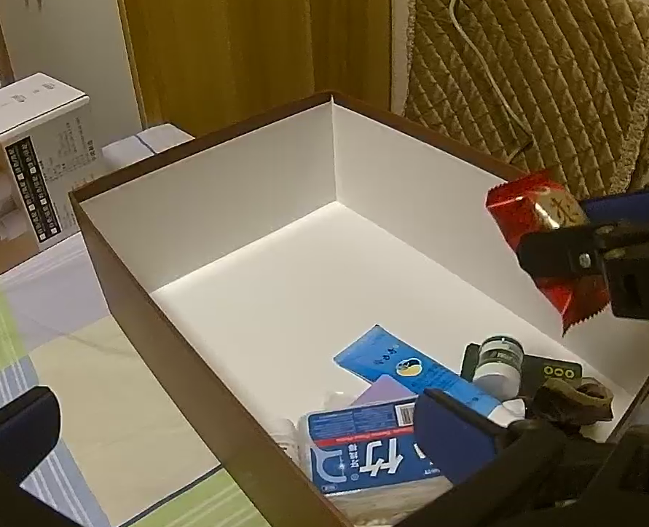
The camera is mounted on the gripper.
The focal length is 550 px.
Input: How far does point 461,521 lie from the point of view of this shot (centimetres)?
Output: 6.8
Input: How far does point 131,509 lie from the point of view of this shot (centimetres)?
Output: 28.7
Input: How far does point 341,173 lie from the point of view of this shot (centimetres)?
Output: 50.2
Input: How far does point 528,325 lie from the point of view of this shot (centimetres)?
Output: 39.8
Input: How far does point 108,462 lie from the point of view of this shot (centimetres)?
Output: 31.0
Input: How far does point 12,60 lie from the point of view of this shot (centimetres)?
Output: 109.6
